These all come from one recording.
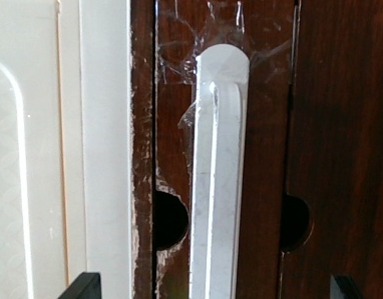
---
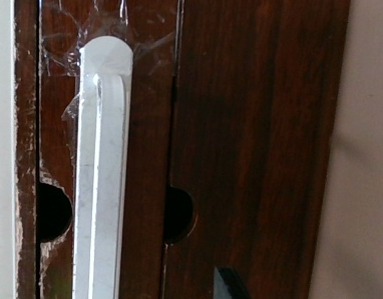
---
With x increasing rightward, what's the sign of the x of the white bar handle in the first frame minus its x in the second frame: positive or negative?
Positive
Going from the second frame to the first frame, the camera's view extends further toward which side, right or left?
Left
